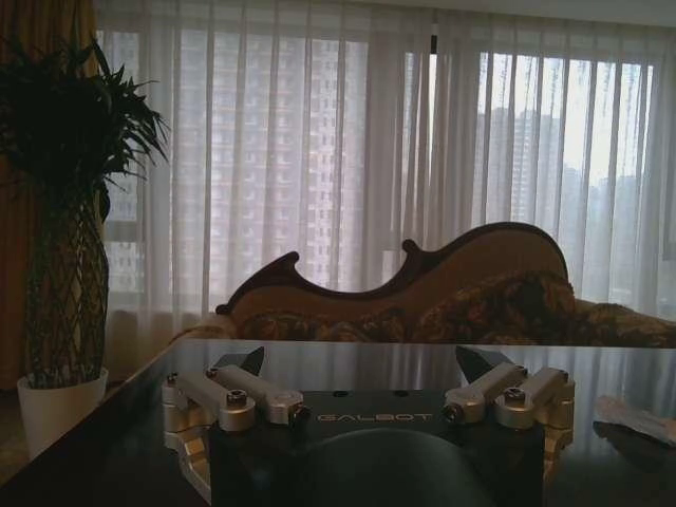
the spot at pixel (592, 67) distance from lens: 2.62 metres
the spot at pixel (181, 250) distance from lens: 2.45 metres
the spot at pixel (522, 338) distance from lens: 1.67 metres
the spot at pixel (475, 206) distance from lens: 2.63 metres
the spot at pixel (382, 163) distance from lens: 2.53 metres
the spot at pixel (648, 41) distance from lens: 2.64 metres
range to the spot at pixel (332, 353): 0.63 metres
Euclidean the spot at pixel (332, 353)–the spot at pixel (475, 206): 2.23 metres
